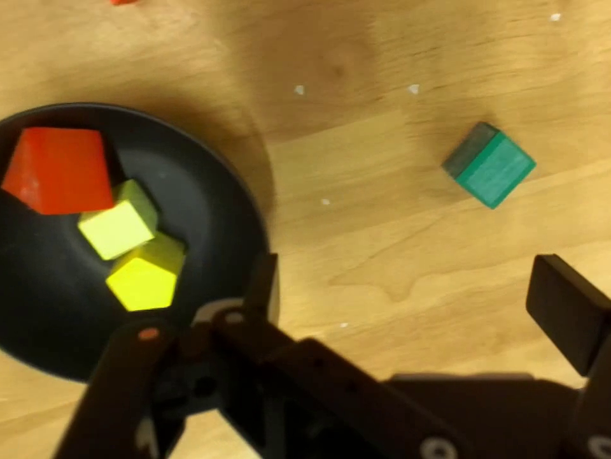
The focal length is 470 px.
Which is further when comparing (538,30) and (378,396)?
(538,30)

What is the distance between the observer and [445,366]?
0.399 metres

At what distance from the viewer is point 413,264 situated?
13.84 inches

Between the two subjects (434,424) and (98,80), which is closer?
(434,424)

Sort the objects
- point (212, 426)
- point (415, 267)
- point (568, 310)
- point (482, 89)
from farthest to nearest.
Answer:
point (212, 426)
point (415, 267)
point (482, 89)
point (568, 310)

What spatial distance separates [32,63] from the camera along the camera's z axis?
27.1 cm

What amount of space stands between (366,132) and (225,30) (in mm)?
105

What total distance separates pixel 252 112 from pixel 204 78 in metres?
0.034

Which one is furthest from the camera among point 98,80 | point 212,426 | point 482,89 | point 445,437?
point 212,426

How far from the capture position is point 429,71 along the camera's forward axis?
0.291 metres

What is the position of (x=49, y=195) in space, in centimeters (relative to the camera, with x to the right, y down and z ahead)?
(-13.2, -1.8, 24.7)

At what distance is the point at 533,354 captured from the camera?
40.1 cm

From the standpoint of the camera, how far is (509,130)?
0.312 meters

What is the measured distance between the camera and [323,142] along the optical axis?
1.001ft

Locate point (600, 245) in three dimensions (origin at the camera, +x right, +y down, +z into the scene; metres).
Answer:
(0.232, 0.012, 0.358)

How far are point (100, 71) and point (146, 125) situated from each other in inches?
1.83

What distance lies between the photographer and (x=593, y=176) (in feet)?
1.088

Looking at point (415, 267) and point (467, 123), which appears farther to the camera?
point (415, 267)

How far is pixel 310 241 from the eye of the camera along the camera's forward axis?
0.335 m

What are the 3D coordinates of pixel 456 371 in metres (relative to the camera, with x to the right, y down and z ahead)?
(0.132, 0.125, 0.403)

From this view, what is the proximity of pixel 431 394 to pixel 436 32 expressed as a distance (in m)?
0.251

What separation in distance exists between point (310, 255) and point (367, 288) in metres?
0.054

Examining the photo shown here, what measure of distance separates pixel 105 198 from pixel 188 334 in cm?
18.2
